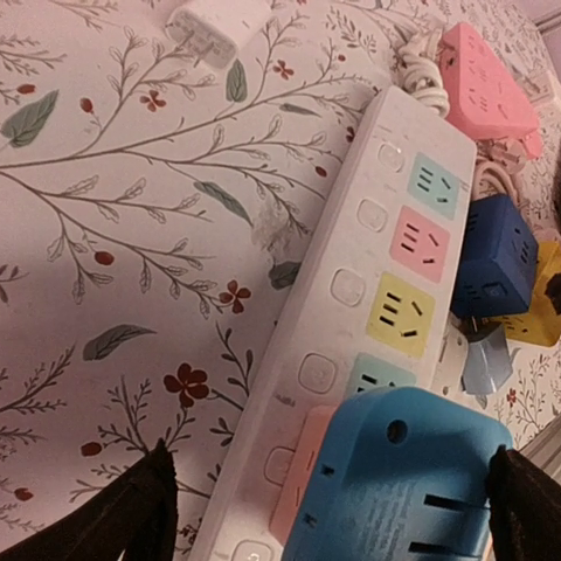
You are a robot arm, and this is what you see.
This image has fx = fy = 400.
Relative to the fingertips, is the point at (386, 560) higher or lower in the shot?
The point at (386, 560) is lower in the shot.
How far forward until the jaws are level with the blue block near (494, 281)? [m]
Estimated 0.145 m.
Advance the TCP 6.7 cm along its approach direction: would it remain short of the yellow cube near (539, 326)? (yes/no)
yes
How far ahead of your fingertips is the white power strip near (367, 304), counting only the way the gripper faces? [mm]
Roughly 97 mm ahead of the tips.
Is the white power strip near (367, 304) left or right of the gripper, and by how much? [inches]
My estimate is 0.6 in right.
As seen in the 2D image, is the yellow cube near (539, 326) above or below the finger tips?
In the 2D image, the yellow cube near (539, 326) is above the finger tips.
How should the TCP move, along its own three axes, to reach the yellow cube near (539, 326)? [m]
Move the gripper 0.152 m right, 0.061 m down and 0.161 m forward.
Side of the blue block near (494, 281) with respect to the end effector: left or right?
From what I can see, right.
